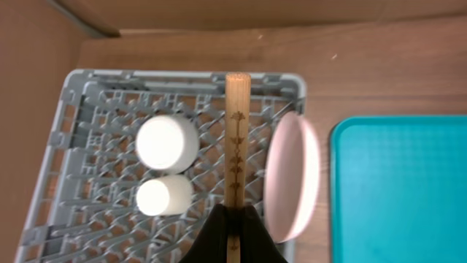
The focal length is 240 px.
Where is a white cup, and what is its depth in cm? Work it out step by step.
Pixel: (168, 141)
Edge pixels: (136, 144), (198, 144)
Size in the image = 198 - 136 = 62 px
Physical size ≈ 11.3 cm
Distance from the camera = focal length * physical size / size in the image = 240 * 11.3 / 62 = 43.7 cm
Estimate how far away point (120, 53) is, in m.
0.61
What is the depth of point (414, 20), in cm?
47.0
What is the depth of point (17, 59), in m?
0.50
